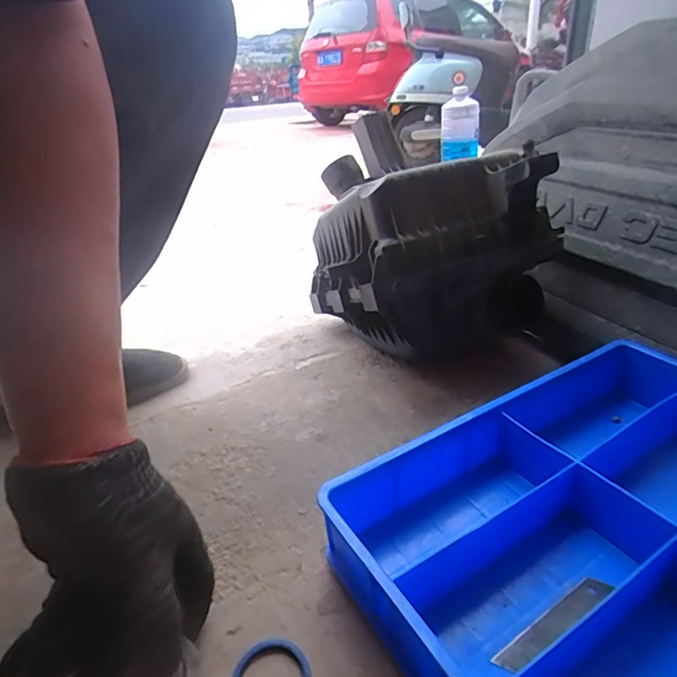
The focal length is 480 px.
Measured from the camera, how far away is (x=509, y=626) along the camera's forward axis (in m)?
0.290

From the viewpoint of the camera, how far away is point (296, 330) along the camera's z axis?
2.288 ft

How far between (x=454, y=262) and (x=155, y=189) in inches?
11.56

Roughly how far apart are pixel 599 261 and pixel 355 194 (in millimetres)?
267

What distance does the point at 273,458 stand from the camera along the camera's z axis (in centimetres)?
44.5

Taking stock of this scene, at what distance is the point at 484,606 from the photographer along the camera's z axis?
30.4 centimetres

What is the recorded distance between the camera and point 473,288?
502mm

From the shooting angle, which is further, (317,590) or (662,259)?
(662,259)

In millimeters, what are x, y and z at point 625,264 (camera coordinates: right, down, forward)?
(291, -75, 488)

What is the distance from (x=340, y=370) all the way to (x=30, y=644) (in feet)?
1.232

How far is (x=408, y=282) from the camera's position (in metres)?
0.452

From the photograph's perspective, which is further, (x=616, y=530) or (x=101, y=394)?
(x=616, y=530)

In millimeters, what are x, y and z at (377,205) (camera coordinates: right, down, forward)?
(38, -130, 468)

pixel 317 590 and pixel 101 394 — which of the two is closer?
pixel 101 394

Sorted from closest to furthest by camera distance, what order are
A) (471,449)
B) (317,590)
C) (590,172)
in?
(317,590), (471,449), (590,172)

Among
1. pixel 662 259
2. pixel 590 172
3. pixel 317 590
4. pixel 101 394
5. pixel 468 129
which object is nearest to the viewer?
pixel 101 394

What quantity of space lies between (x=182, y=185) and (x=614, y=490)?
1.411 ft

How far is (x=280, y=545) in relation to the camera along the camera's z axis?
0.365m

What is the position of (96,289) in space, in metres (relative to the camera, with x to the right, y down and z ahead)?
(-0.140, -0.028, 0.278)

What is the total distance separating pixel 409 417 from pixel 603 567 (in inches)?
8.19

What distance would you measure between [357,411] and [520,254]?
0.772 feet

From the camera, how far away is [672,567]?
0.297 metres

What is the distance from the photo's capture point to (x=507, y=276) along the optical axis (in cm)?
50.7
